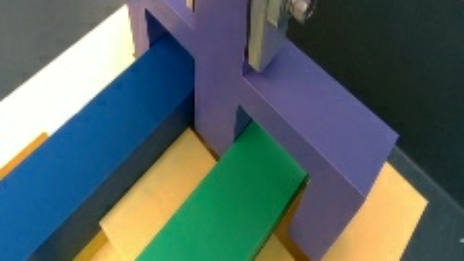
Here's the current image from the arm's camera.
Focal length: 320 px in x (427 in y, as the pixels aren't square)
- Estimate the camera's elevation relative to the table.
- About 24.1 cm
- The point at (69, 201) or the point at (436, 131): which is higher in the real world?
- The point at (69, 201)
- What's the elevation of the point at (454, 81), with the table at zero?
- About 6.0 cm
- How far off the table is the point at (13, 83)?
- About 0.0 cm
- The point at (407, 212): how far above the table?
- About 5.3 cm
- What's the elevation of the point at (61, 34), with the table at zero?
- About 0.0 cm
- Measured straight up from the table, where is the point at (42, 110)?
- About 5.3 cm
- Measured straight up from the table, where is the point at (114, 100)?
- About 8.0 cm
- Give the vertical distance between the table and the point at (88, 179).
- About 7.9 cm
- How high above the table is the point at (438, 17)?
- About 8.3 cm
